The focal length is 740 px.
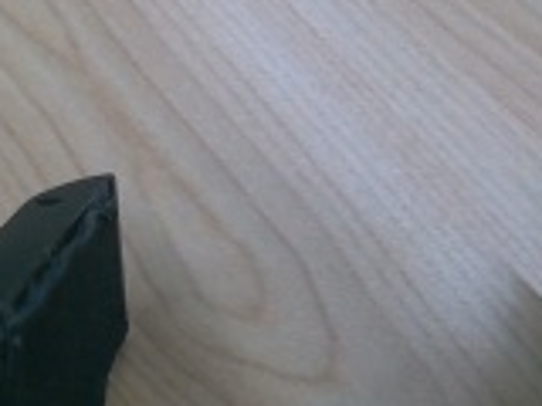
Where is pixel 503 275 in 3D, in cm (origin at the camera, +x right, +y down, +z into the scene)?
(3.6, 1.1, 11.2)

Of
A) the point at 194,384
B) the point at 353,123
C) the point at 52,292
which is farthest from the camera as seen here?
the point at 353,123

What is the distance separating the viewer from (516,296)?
0.111 m

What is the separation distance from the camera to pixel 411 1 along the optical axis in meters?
0.136

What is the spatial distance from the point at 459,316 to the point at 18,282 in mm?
67

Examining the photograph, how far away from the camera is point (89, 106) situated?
0.123 meters

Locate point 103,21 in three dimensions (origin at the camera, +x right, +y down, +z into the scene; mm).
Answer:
(-30, -32, 131)

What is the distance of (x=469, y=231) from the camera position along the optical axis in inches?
4.55

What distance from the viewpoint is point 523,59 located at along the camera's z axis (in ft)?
0.431

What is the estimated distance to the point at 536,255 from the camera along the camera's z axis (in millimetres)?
114

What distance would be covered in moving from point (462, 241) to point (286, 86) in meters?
0.040

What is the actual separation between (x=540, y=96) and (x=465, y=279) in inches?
1.53

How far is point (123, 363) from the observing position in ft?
0.343

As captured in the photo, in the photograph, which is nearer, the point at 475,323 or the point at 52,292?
the point at 52,292

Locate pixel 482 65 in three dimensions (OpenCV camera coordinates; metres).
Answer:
(0.038, -0.025, 0.130)

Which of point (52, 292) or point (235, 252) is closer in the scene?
point (52, 292)

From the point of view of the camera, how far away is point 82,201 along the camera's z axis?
8.3cm

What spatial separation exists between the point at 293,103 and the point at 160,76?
2.3 cm

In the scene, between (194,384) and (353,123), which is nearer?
(194,384)

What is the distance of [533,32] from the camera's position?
13.4cm

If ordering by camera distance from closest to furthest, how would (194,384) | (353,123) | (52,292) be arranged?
(52,292), (194,384), (353,123)
